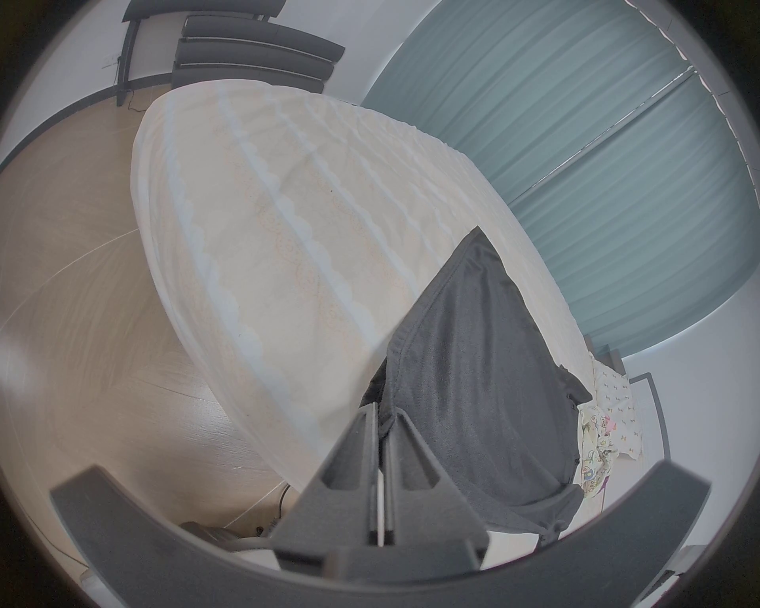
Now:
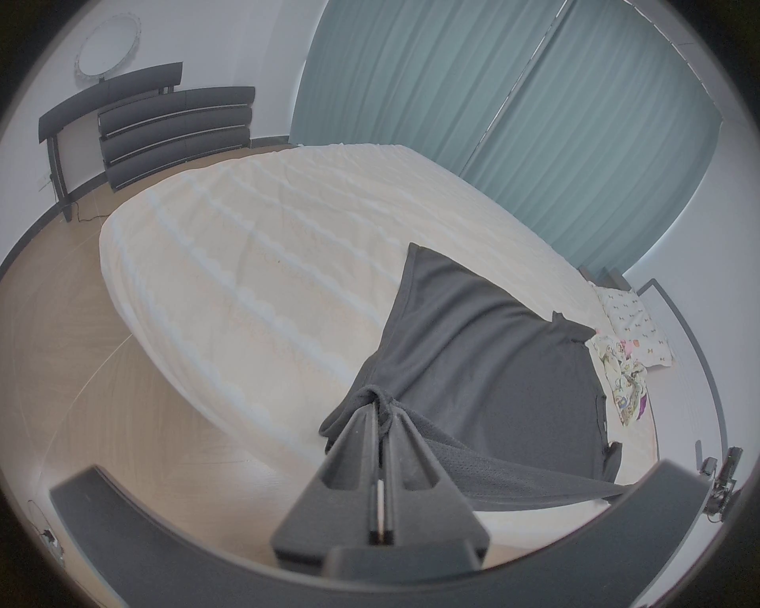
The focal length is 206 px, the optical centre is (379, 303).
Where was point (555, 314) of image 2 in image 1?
[560, 365]
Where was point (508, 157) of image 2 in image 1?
[559, 206]
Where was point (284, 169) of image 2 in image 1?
[357, 121]
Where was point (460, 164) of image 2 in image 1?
[511, 195]
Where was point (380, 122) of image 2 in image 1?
[451, 127]
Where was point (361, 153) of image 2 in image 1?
[429, 143]
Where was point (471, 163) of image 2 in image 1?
[522, 198]
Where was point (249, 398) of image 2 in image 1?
[243, 317]
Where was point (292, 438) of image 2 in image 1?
[279, 389]
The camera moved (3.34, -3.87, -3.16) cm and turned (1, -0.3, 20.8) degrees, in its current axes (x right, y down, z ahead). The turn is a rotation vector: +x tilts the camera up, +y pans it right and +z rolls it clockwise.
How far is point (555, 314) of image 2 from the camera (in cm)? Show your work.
In image 1: (560, 365)
Lens distortion: too large to triangulate
Estimated depth ≈ 44.5 cm
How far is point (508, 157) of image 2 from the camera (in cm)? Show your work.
In image 1: (559, 206)
Lens distortion: too large to triangulate
Estimated depth ≈ 111.1 cm
